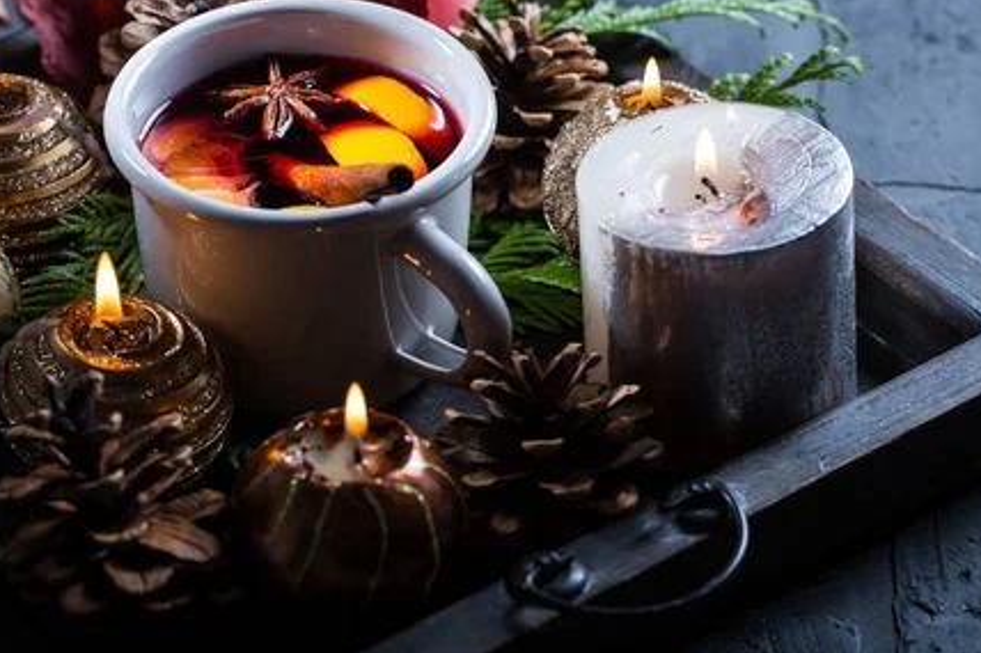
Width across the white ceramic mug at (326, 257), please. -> Close to 8.7 cm.
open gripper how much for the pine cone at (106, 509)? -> 4.6 cm wide.
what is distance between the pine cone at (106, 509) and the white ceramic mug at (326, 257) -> Looks like 7.8 cm.
